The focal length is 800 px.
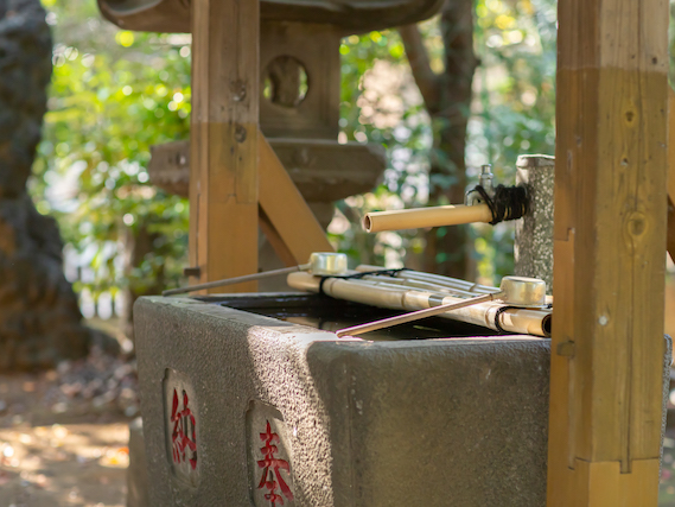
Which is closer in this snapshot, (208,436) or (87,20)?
(208,436)

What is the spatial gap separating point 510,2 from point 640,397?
18.6 ft

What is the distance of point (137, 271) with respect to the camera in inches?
206

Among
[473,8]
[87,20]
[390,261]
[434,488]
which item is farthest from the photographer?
[87,20]

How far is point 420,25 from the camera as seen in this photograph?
601 centimetres

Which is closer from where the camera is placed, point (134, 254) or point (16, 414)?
point (16, 414)

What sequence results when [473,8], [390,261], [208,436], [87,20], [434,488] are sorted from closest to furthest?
[434,488]
[208,436]
[473,8]
[390,261]
[87,20]

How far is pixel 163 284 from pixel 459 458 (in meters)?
4.40

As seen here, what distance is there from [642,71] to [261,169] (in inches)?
61.4

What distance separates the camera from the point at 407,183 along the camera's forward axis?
15.7ft

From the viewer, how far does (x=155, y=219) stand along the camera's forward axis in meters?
5.41

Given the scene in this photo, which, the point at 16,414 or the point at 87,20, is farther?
the point at 87,20

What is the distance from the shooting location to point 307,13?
3.37m

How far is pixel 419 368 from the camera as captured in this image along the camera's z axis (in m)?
1.36

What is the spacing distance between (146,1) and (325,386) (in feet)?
7.90

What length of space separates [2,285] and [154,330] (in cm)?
439

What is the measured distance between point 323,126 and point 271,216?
0.99m

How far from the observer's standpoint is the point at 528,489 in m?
1.47

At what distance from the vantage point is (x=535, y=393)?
146 centimetres

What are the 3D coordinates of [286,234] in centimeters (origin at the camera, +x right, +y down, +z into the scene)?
(-18, -7, 280)

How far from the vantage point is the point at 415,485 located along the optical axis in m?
1.37

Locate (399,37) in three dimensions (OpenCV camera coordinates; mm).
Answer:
(421, -1475, 5443)

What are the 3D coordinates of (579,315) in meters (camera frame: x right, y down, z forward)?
(0.42, 0.11, 1.38)
